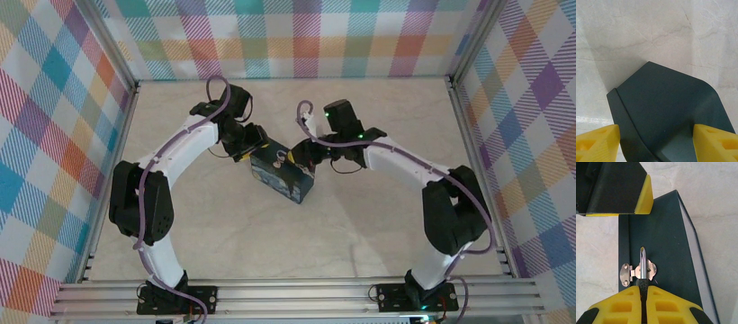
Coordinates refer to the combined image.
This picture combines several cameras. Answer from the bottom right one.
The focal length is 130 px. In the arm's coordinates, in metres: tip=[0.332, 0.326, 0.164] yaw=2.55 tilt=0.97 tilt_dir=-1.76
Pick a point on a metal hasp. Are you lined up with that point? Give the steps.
Metal hasp: at (633, 272)
Spot straight below the gripper: (691, 296)
Gap right in the image ≈ -0.023 m
Gap up in the image ≈ 0.021 m
Image right, in the arm's axes = (cos(yaw), sin(yaw)) = (cos(2.55), sin(2.55)) = (-0.830, 0.558)
Image up, in the arm's axes = (-sin(yaw), cos(yaw)) = (-0.558, -0.830)
Move = gap right * image right + gap up * image up = -0.023 * (-0.830, 0.558) + 0.021 * (-0.558, -0.830) = (0.007, -0.030) m
New position = tip + move = (0.332, 0.326) + (0.007, -0.030) = (0.339, 0.296) m
Length of the move = sqrt(0.007^2 + (-0.030)^2) = 0.031 m
Lined up (within 0.02 m)? 0.031 >= 0.02, so no
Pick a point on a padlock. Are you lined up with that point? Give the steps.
Padlock: at (643, 283)
Spot straight below the gripper: (691, 296)
Gap right in the image ≈ 0.003 m
Gap up in the image ≈ 0.007 m
Image right, in the arm's axes = (cos(yaw), sin(yaw)) = (cos(2.55), sin(2.55)) = (-0.830, 0.558)
Image up, in the arm's axes = (-sin(yaw), cos(yaw)) = (-0.558, -0.830)
Move = gap right * image right + gap up * image up = 0.003 * (-0.830, 0.558) + 0.007 * (-0.558, -0.830) = (-0.006, -0.004) m
New position = tip + move = (0.332, 0.326) + (-0.006, -0.004) = (0.326, 0.322) m
Length of the move = sqrt((-0.006)^2 + (-0.004)^2) = 0.007 m
Lined up (within 0.02 m)? 0.007 < 0.02, so yes
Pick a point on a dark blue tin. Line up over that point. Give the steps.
Dark blue tin: at (667, 239)
Spot straight below the gripper: (691, 296)
Gap right in the image ≈ 0.013 m (measured parallel to the ground, though from here the point appears left of the landing spot)
Gap up in the image ≈ 0.047 m
Image right, in the arm's axes = (cos(yaw), sin(yaw)) = (cos(2.55), sin(2.55)) = (-0.830, 0.558)
Image up, in the arm's axes = (-sin(yaw), cos(yaw)) = (-0.558, -0.830)
Move = gap right * image right + gap up * image up = 0.013 * (-0.830, 0.558) + 0.047 * (-0.558, -0.830) = (-0.037, -0.032) m
New position = tip + move = (0.332, 0.326) + (-0.037, -0.032) = (0.295, 0.294) m
Length of the move = sqrt((-0.037)^2 + (-0.032)^2) = 0.049 m
Lined up already (within 0.02 m)? 0.049 >= 0.02, so no
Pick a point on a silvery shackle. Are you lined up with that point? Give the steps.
Silvery shackle: at (642, 261)
Spot straight below the gripper: (691, 296)
Gap right in the image ≈ -0.002 m
Gap up in the image ≈ 0.025 m
Image right, in the arm's axes = (cos(yaw), sin(yaw)) = (cos(2.55), sin(2.55)) = (-0.830, 0.558)
Image up, in the arm's axes = (-sin(yaw), cos(yaw)) = (-0.558, -0.830)
Move = gap right * image right + gap up * image up = -0.002 * (-0.830, 0.558) + 0.025 * (-0.558, -0.830) = (-0.012, -0.022) m
New position = tip + move = (0.332, 0.326) + (-0.012, -0.022) = (0.320, 0.304) m
Length of the move = sqrt((-0.012)^2 + (-0.022)^2) = 0.025 m
Lined up (within 0.02 m)? 0.025 >= 0.02, so no
